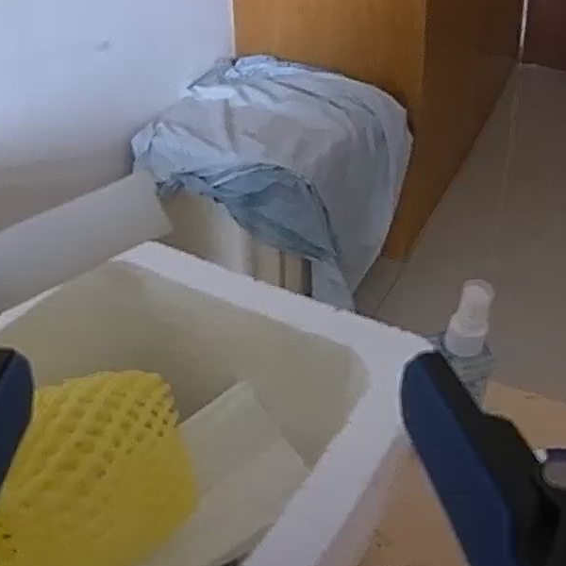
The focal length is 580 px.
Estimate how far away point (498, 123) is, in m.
2.563
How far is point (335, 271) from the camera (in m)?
1.263
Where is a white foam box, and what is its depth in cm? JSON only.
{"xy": [158, 308], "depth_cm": 26.6}
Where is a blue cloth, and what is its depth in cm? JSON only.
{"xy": [300, 151], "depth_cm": 123.7}
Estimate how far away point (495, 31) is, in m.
2.308
